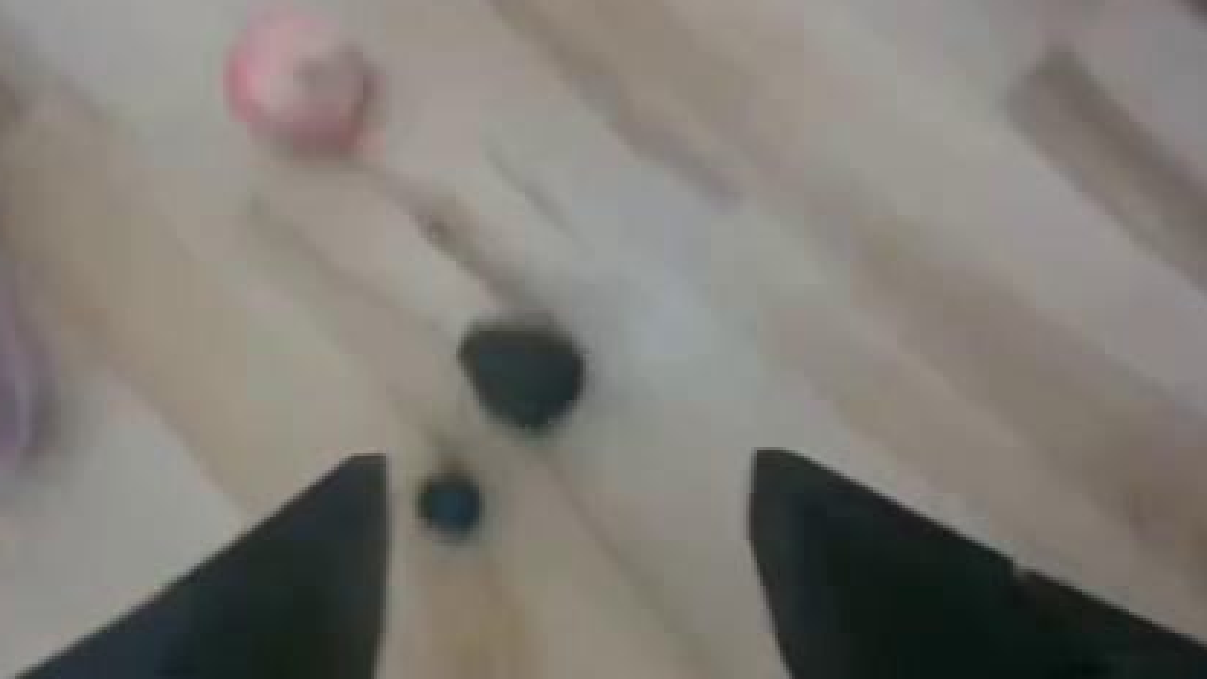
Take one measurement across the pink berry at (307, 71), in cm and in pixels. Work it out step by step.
Actual span ≈ 2.8 cm
Edges: (273, 141), (330, 27)
Span in the image = √((330 − 273)² + (141 − 27)²) = 127 px
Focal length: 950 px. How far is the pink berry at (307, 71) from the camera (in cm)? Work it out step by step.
Depth = focal length × actual span ÷ span in the image = 950 × 2.8 ÷ 127 = 20.9 cm
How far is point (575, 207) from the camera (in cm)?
21.2
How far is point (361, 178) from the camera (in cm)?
22.3
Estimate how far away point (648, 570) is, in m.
0.202
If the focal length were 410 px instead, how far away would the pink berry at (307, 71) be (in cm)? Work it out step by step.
Depth = focal length × actual span ÷ span in the image = 410 × 2.8 ÷ 127 = 9.0 cm
